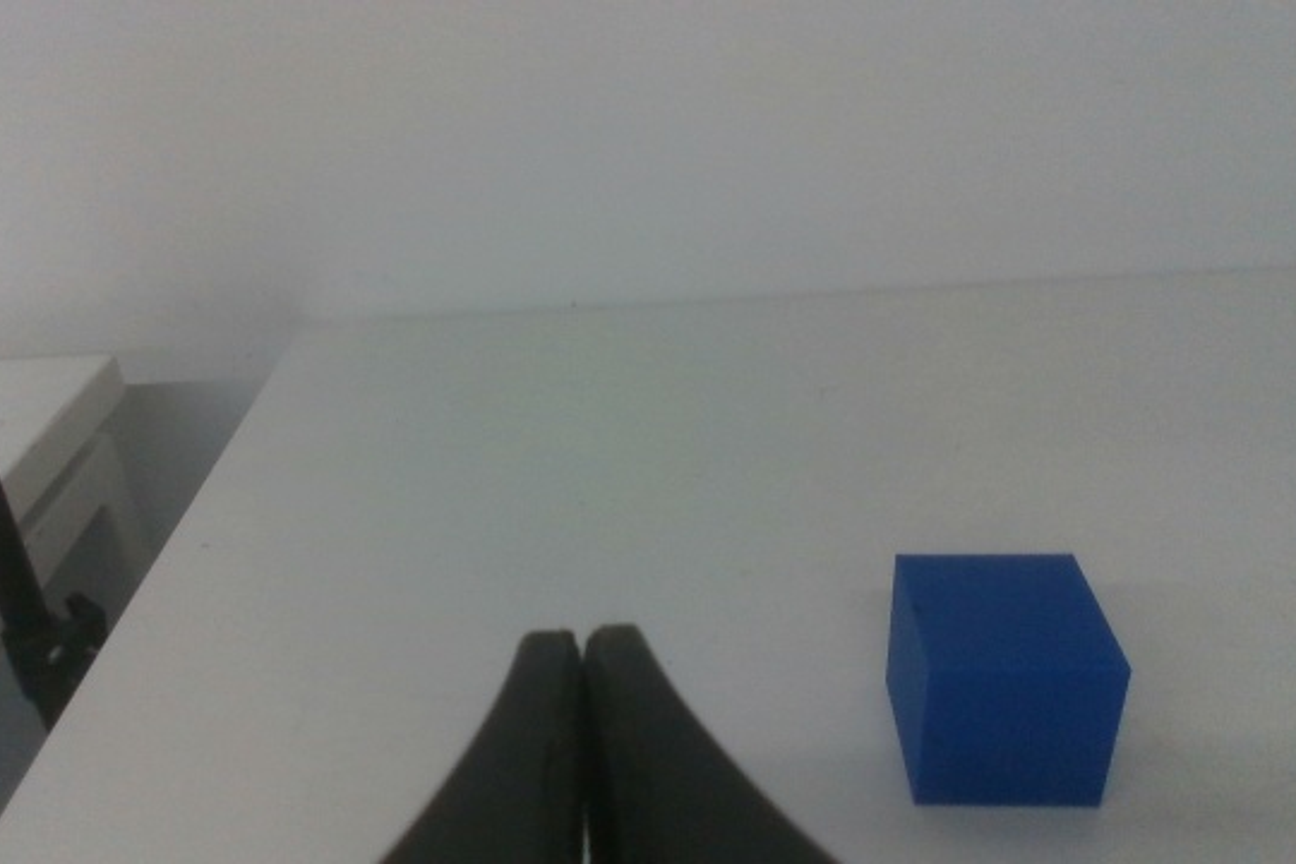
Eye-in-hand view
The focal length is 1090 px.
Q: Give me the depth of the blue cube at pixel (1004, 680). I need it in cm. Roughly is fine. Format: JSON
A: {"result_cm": 28}
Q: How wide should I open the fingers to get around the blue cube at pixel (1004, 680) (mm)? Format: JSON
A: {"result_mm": 68}
